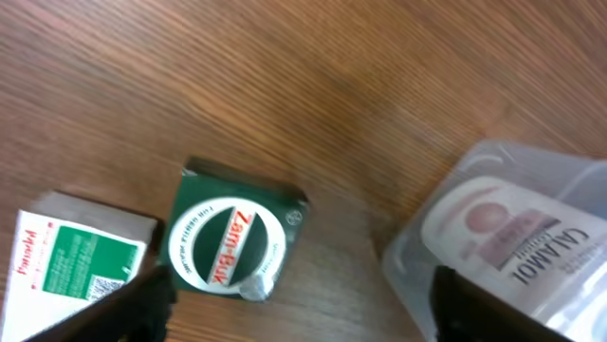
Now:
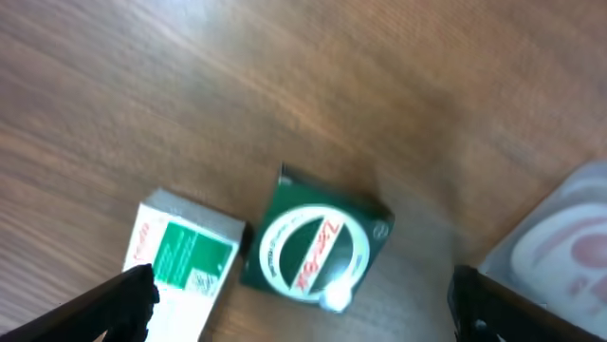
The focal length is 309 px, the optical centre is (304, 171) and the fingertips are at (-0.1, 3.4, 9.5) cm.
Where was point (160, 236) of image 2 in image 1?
[51, 243]
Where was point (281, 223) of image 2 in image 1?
[189, 218]
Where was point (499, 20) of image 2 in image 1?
[393, 5]
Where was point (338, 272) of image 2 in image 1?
[255, 261]
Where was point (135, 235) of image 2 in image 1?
[18, 245]
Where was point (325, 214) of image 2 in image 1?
[236, 205]
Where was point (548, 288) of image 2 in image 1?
[447, 254]
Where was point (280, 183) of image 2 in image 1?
[184, 178]
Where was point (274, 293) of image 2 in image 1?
[192, 289]
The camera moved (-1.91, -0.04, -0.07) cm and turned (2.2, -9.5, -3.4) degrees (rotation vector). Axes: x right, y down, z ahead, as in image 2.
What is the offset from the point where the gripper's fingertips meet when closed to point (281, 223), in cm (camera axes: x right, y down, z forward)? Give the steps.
Same point in image 1: (189, 218)
Lens distortion: small
Without the rotation = (189, 218) rotated by (-2.2, 9.5, 3.4) degrees = (241, 223)
Shift in x = 241 − 281 = -40 px
Pixels from centre = 241 − 304 = -63 px
Depth = (focal length × move right − pixels from centre × move ahead) / shift = (309 × (-1.91) − (-63) × (-0.07)) / (-40) = (-590.19 − 4.41) / (-40) = -594.6 / (-40) = 14.9 cm
Right of the camera = (x − centre x) × depth / focal length = (281 − 304) × 14.9 / 309 = -1.1 cm
Down from the camera = (y − centre y) × depth / focal length = (223 − 171) × 14.9 / 309 = 2.5 cm
From the fingertips = (right, down, depth) − fingertips = (-1.1, 2.5, 14.9) − (-0.1, 3.4, 9.5) = (-1.0, -0.9, 5.4) cm
Between the fingers? no
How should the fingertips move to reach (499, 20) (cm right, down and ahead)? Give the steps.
Same point in image 1: (393, 5)
Lens distortion: small
Without the rotation = (393, 5) rotated by (-2.2, 9.5, 3.4) degrees = (459, 17)
Shift in x = 459 − 499 = -40 px
Pixels from centre = 459 − 304 = 155 px
Depth = (focal length × move right − pixels from centre × move ahead) / shift = (309 × (-1.91) − 155 × (-0.07)) / (-40) = (-590.19 − (-10.85)) / (-40) = -579.34 / (-40) = 14.5 cm
Right of the camera ≈ 9.3 cm
Down from the camera ≈ -7.2 cm
From the fingertips = (right, down, depth) − fingertips = (9.3, -7.2, 14.5) − (-0.1, 3.4, 9.5) = (9.4, -10.6, 5.0) cm
Between the fingers? no
